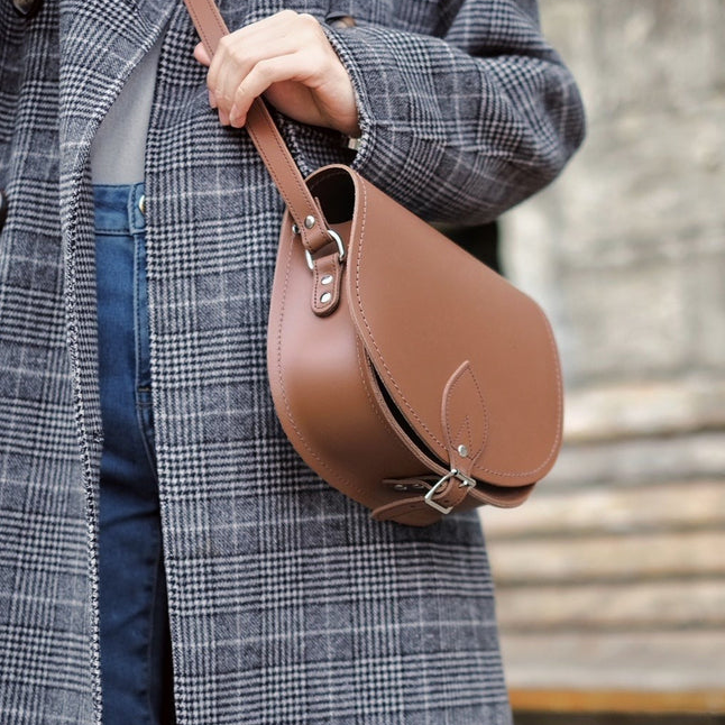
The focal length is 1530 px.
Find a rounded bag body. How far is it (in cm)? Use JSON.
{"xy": [410, 364], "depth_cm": 89.6}
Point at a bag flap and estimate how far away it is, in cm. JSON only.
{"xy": [446, 335], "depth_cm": 93.6}
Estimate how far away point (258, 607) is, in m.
0.95
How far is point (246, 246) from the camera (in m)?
0.97
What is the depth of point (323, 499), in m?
0.97
